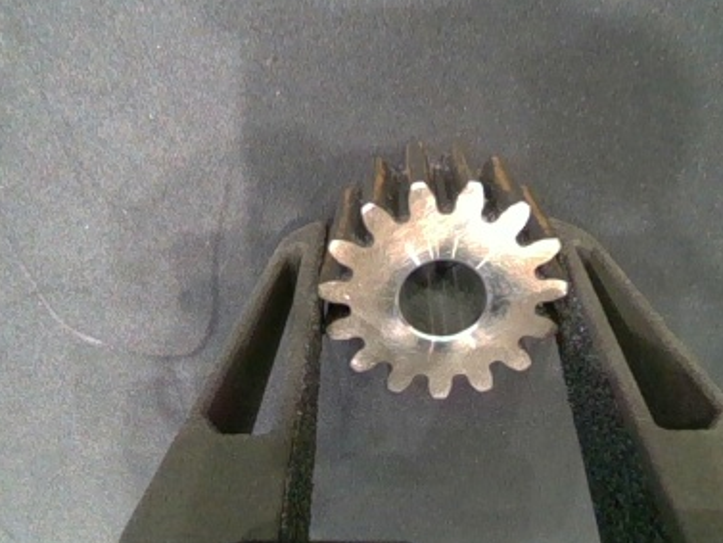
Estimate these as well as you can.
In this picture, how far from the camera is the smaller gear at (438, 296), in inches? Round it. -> approximately 4in
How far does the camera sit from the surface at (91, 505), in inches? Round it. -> approximately 7in
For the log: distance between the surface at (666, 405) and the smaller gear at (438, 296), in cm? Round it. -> approximately 4cm
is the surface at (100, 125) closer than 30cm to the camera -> yes
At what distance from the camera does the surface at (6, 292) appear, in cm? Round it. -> approximately 14cm
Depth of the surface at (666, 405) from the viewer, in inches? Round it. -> approximately 3in
